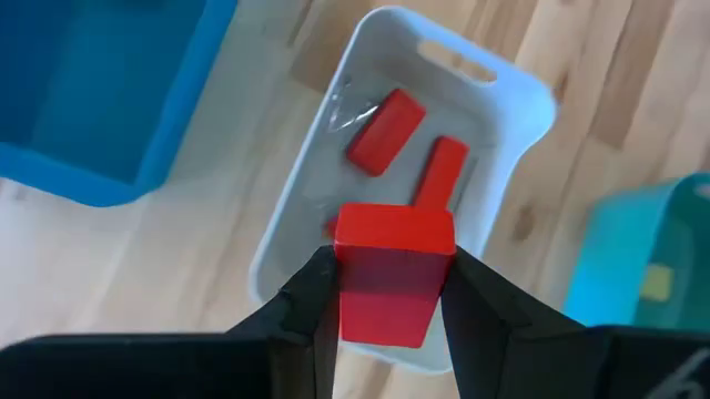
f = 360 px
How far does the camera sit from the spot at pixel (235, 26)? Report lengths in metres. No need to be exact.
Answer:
Seen from the camera, the spot at pixel (235, 26) lies at a depth of 0.27 m.
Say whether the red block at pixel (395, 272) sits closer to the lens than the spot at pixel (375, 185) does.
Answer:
Yes
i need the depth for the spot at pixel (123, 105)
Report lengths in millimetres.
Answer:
From the lens, the spot at pixel (123, 105) is about 254 mm away.
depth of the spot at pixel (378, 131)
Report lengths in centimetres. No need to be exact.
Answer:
The z-distance from the camera to the spot at pixel (378, 131) is 26 cm.
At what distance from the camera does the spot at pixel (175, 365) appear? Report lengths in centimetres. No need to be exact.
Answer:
From where the picture was taken, the spot at pixel (175, 365) is about 4 cm away.
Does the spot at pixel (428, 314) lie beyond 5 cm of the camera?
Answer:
Yes
